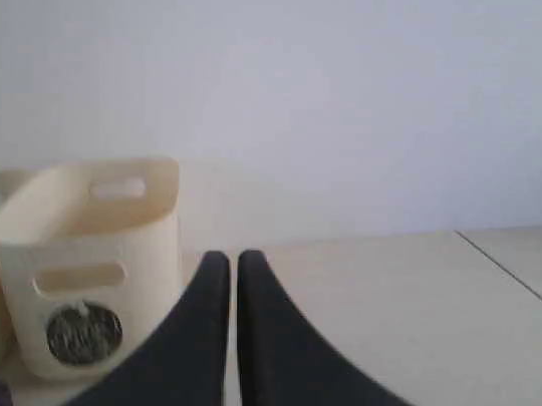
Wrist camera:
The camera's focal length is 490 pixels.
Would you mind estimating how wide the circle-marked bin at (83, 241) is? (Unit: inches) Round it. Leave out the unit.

6

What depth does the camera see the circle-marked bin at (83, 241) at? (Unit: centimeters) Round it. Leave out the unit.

43

